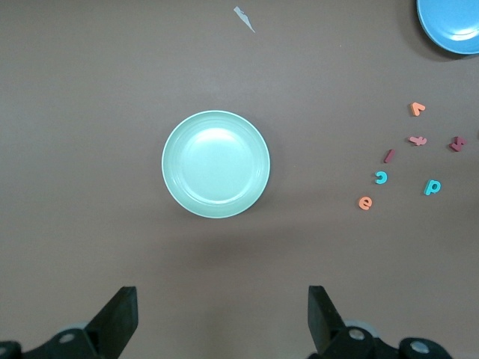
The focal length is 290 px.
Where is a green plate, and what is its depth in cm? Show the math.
Position in the image: (215, 161)
Endpoints: (162, 164), (269, 164)
Span in pixels = 269 - 162 = 107 px
Actual span: about 19.7 cm
Depth = focal length * actual span / span in pixels = 290 * 19.7 / 107 = 53.4 cm
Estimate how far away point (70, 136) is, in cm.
54.0
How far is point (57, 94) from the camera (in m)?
0.53
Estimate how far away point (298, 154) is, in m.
0.56
